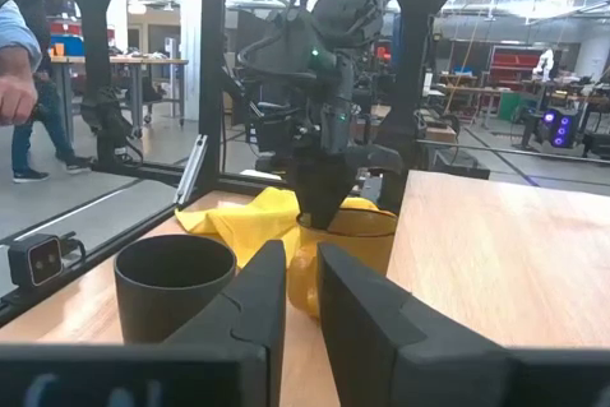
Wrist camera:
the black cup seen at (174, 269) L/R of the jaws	Left.
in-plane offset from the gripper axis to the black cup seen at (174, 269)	Left 6.7 cm and down 9.3 cm.
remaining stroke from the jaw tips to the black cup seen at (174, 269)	16.4 cm.
